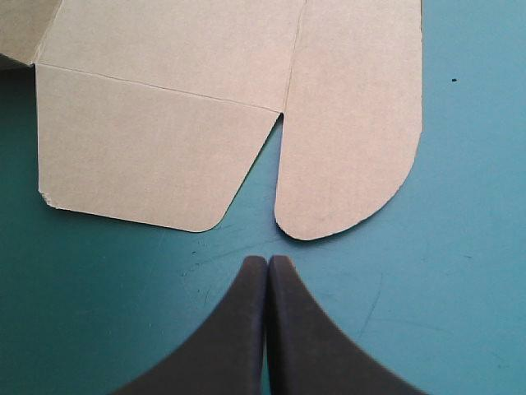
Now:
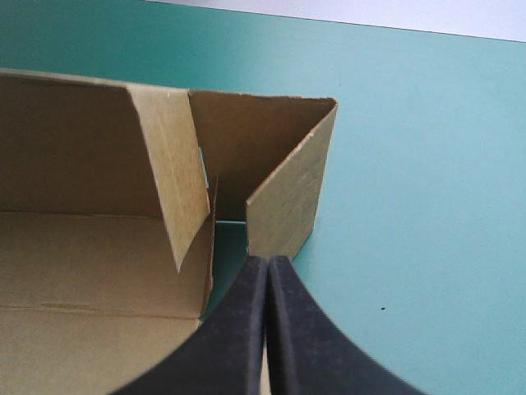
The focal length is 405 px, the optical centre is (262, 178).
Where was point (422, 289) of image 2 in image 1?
[507, 63]
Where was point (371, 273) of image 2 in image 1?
[446, 46]
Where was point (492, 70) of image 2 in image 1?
out of view
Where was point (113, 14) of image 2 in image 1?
out of view
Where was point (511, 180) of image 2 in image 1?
out of view
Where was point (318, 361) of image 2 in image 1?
on the gripper
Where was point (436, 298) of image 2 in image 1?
[523, 73]
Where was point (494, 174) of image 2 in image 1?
out of view
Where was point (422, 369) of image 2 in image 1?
[501, 143]
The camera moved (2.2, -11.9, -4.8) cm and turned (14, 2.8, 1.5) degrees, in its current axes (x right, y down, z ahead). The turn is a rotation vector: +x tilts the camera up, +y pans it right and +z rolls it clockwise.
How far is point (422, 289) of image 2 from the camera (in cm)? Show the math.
Same point in image 1: (507, 63)
Lens distortion: small
With the camera's turn undone = (507, 63) rotated by (-14, -2.8, -1.5) degrees = (470, 161)
Parallax in y = 161 - 289 = -128 px
Pixels from centre = 161 - 178 = -17 px
Depth = (focal length * move down - pixels from centre * move ahead) / parallax = (405 * (-11.9) - (-17) * (-4.8)) / (-128) = (-4819.5 - 81.6) / (-128) = -4901.1 / (-128) = 38.3 cm
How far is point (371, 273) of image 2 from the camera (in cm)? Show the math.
Same point in image 1: (446, 46)
Lens distortion: small
With the camera's turn undone = (446, 46) rotated by (-14, -2.8, -1.5) degrees = (413, 147)
Parallax in y = 147 - 273 = -126 px
Pixels from centre = 147 - 178 = -31 px
Depth = (focal length * move down - pixels from centre * move ahead) / parallax = (405 * (-11.9) - (-31) * (-4.8)) / (-126) = (-4819.5 - 148.8) / (-126) = -4968.3 / (-126) = 39.4 cm
